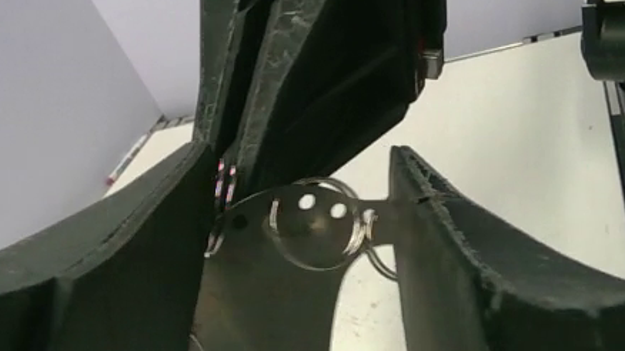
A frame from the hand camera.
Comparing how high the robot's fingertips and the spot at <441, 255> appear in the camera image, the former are higher.
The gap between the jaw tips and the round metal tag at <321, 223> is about 0.017m.
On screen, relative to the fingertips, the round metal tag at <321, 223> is lower.
